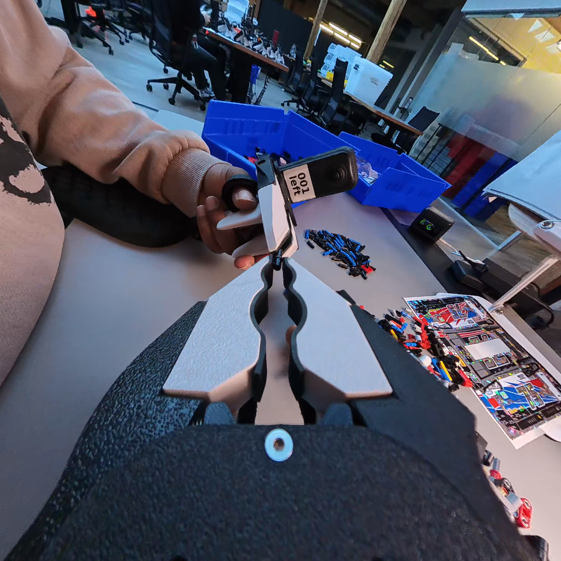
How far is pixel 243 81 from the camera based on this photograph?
97.88 inches

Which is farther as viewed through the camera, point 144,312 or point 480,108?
point 480,108

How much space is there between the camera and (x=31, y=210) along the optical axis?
0.19 metres

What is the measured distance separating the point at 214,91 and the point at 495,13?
478.2 centimetres

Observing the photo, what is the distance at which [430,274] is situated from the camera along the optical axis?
0.47 meters

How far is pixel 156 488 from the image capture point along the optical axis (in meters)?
0.04

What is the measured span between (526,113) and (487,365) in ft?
16.41

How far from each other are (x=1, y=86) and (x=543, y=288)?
2.83 meters

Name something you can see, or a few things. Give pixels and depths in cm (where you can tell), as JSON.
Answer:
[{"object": "small black pin", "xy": [276, 262]}, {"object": "coloured printed sheet", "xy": [491, 355], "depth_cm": 34.0}]

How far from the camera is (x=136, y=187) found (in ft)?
0.93

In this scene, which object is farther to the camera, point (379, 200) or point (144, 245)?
point (379, 200)

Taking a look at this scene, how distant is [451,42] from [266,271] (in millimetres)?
7155

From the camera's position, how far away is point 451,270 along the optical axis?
0.51m

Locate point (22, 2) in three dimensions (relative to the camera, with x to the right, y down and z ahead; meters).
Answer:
(-0.244, -0.263, 0.223)

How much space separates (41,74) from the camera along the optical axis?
0.792ft

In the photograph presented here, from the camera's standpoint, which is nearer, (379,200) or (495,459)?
(495,459)

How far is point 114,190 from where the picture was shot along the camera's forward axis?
11.12 inches

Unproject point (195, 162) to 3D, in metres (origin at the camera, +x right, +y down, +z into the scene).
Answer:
(-0.095, -0.132, 0.265)
